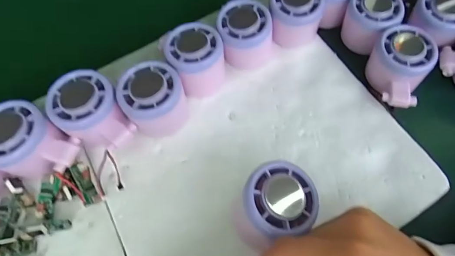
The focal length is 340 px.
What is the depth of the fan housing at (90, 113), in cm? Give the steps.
Edges: (66, 73), (108, 147)
Real size ≈ 7.7 cm
Apparent size = √((108 - 66)² + (147 - 73)²) = 85 px
Depth = focal length × real size / apparent size = 340 × 7.7 / 85 = 30.8 cm
